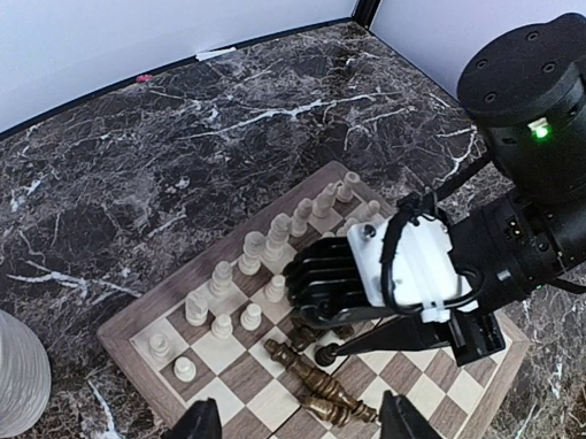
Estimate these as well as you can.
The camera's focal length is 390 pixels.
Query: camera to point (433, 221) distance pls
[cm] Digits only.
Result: 21.2
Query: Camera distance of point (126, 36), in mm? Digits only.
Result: 424
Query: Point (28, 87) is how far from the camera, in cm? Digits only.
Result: 37.3
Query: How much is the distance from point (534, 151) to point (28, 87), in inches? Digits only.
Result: 19.2
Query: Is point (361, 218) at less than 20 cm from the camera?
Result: No
